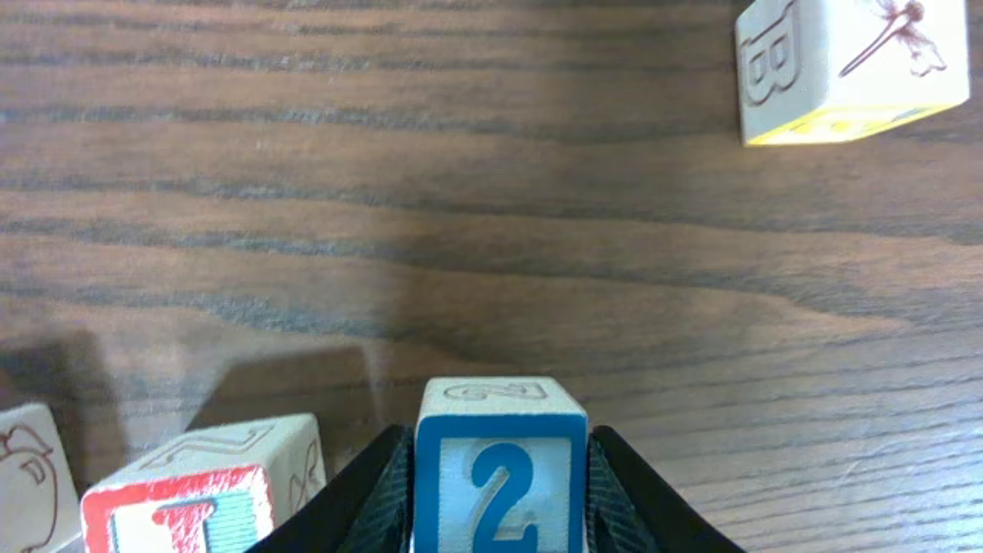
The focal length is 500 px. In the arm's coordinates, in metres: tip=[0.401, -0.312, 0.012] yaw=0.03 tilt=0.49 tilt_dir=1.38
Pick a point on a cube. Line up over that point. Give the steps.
Cube: at (195, 500)
Where the gripper would land: (490, 453)
Gap right in the image ≈ -0.049 m
Gap up in the image ≈ -0.004 m
Image right, in the arm's axes = (cos(yaw), sin(yaw)) = (cos(0.03), sin(0.03)) = (1.000, 0.030)
Image up, in the arm's axes = (-sin(yaw), cos(yaw)) = (-0.030, 1.000)
Move = gap right · image right + gap up · image up = -0.049 · (1.000, 0.030) + (-0.004) · (-0.030, 1.000) = (-0.049, -0.005) m
Target = tip + move = (0.401, -0.312) + (-0.049, -0.005) = (0.352, -0.317) m
Distance to move = √((-0.049)² + (-0.005)²) = 0.049 m
Lined up before moving (within 0.02 m)? 0.049 ≥ 0.02, so no
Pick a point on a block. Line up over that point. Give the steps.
Block: at (503, 424)
Where the gripper would land: (490, 453)
Gap right in the image ≈ 0.001 m
Gap up in the image ≈ 0.009 m
Image right, in the arm's axes = (cos(yaw), sin(yaw)) = (cos(0.03), sin(0.03)) = (1.000, 0.030)
Image up, in the arm's axes = (-sin(yaw), cos(yaw)) = (-0.030, 1.000)
Move = gap right · image right + gap up · image up = 0.001 · (1.000, 0.030) + 0.009 · (-0.030, 1.000) = (0.001, 0.009) m
Target = tip + move = (0.401, -0.312) + (0.001, 0.009) = (0.402, -0.303) m
Distance to move = √(0.001² + 0.009²) = 0.009 m
Lined up before moving (within 0.02 m)? 0.009 < 0.02, so yes
